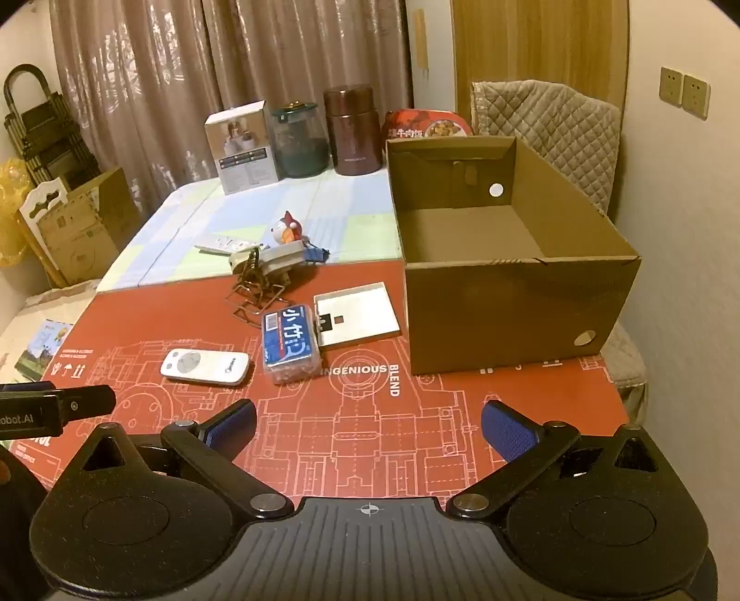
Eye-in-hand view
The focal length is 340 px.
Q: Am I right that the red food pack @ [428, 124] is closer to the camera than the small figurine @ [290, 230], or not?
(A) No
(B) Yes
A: A
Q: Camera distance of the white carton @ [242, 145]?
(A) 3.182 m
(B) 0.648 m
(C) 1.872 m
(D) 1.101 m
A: B
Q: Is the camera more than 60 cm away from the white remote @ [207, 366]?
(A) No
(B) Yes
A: A
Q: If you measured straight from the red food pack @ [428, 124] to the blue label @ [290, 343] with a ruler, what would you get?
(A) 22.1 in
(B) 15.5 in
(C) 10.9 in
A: A
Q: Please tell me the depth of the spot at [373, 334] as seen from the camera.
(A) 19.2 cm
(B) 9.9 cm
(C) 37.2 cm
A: C
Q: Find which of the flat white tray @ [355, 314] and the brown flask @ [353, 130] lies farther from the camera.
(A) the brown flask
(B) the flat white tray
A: A
